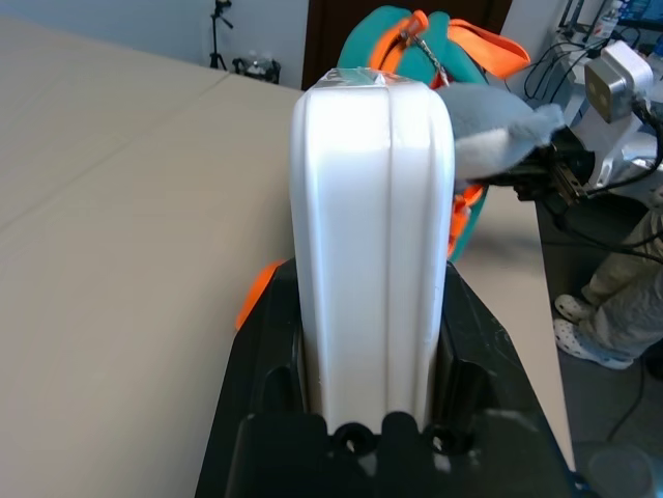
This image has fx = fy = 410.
camera to point [228, 32] longer than camera to point [529, 167]? True or false? -> True
what is distance of point [119, 134] to the camera
Use centimetres. -> Roughly 57.2 centimeters
Would you say point [419, 395] or point [231, 30] is farther from the camera? -> Point [231, 30]
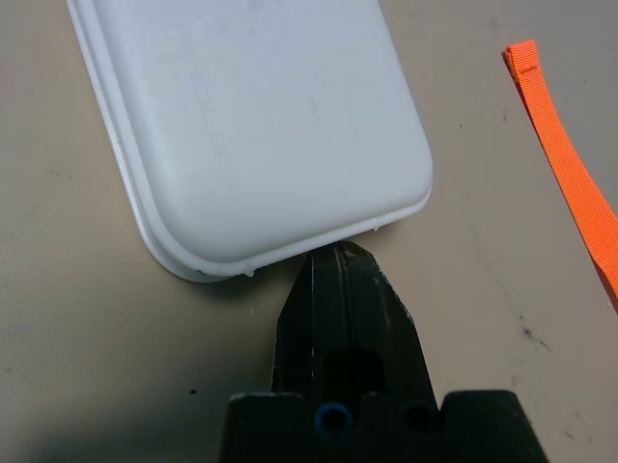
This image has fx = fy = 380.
camera to point [481, 14] longer than camera to point [210, 15]? True or false? -> True
what is distance of point [80, 435] to the camera
Use centimetres. -> Roughly 8.8 centimeters
Would you say point [488, 78] or point [202, 161] is farther from the camera? -> Point [488, 78]
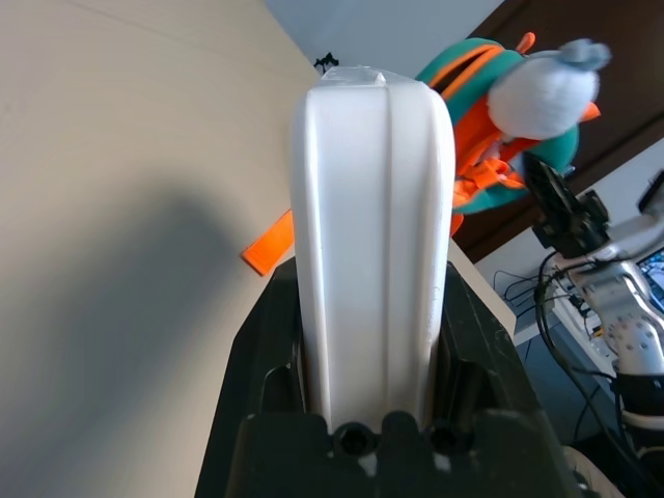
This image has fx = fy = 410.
camera to point [464, 402] longer than camera to point [72, 247]? True or false? -> False
what is distance of point [346, 283] to the camera
Use centimetres. -> Roughly 8.1 centimeters
Would you say point [23, 404] or point [348, 363] is farther from the camera? -> Point [23, 404]
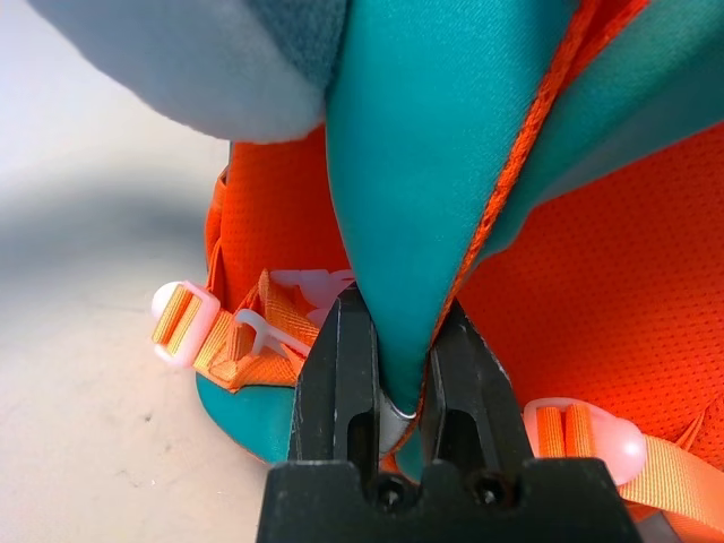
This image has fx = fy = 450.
camera to point [309, 292] longer than camera to point [391, 320]? True or false? -> True
what is distance of point [697, 365] to the camera
Use centimetres. -> Roughly 13.3 centimeters
Would you say point [704, 428] or point [510, 466] is farther from the camera? -> Point [704, 428]
